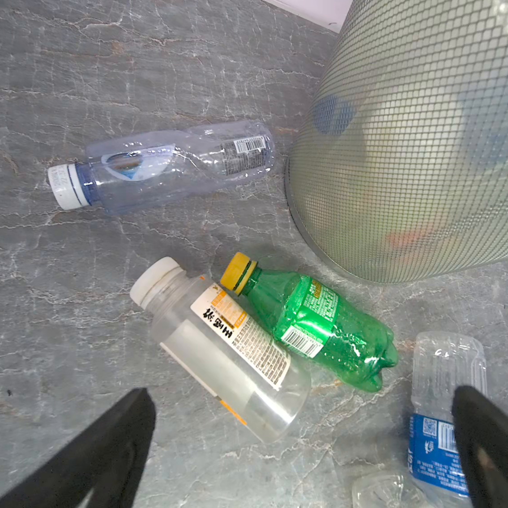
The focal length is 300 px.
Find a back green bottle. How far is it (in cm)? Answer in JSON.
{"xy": [310, 318], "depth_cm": 23.9}
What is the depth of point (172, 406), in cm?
24.2
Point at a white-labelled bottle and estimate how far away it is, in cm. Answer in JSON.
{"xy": [206, 331], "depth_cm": 21.3}
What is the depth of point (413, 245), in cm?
22.4
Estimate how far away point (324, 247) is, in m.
0.310
